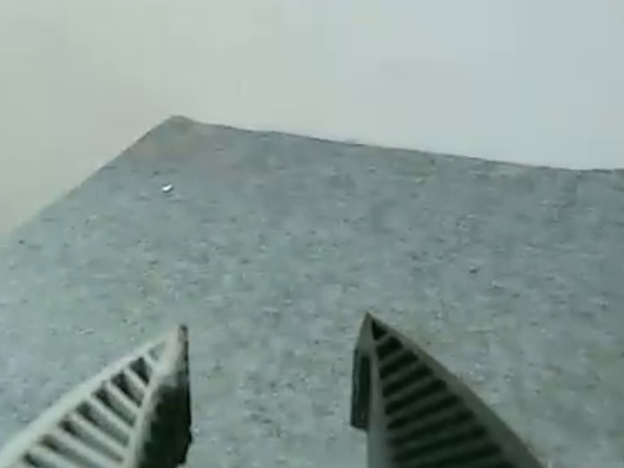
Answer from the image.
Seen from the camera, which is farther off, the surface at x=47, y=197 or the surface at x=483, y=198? The surface at x=47, y=197
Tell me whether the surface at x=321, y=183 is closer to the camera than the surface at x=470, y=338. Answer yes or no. No
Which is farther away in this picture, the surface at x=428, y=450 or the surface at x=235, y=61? The surface at x=235, y=61
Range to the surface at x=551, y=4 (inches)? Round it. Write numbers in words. Eighteen inches
